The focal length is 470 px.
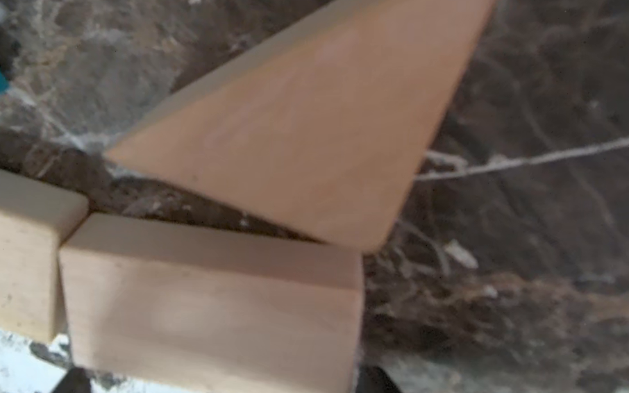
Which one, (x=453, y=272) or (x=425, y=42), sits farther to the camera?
(x=453, y=272)

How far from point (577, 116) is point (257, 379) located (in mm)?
71

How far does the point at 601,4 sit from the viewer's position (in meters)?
0.08

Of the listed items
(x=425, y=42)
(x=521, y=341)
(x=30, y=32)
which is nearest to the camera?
(x=425, y=42)

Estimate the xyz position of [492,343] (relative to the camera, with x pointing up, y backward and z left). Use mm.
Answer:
(-27, -110, -35)

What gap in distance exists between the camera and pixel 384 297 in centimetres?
10.6

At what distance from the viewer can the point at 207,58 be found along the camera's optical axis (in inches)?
3.36

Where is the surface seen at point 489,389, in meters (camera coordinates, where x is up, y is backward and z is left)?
(-0.037, -0.115, -0.035)

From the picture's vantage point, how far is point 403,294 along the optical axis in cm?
10.5

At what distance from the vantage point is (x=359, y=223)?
0.07m

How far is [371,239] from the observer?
0.219ft

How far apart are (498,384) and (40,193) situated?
10.5 centimetres

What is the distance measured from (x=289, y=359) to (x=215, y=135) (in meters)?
0.05

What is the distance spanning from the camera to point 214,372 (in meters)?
0.10

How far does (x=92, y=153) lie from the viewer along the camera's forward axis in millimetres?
95

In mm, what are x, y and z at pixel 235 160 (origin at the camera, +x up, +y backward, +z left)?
(5, -63, 11)

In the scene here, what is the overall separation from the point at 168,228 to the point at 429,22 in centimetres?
6.4

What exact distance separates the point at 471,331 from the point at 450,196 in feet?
0.10

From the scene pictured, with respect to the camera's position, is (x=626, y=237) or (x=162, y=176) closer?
(x=162, y=176)

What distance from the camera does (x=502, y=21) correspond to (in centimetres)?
8.1

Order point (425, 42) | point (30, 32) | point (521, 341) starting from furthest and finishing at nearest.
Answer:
point (521, 341), point (30, 32), point (425, 42)

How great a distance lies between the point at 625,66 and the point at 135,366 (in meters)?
0.10

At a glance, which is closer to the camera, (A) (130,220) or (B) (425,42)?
(B) (425,42)
